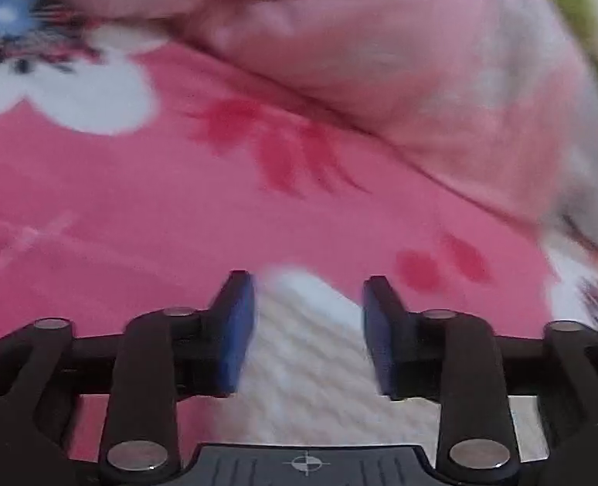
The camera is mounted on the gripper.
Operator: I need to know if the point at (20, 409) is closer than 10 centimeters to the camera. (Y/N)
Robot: Y.
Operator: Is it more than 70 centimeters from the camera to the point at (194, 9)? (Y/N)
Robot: N.
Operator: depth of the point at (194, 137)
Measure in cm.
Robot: Roughly 35.5 centimeters.
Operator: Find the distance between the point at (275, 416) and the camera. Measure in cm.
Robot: Roughly 19.9 centimeters.
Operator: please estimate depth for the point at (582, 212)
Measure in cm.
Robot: About 53.4 centimeters.
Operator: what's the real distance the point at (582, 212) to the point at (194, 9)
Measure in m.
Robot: That's roughly 0.416 meters.
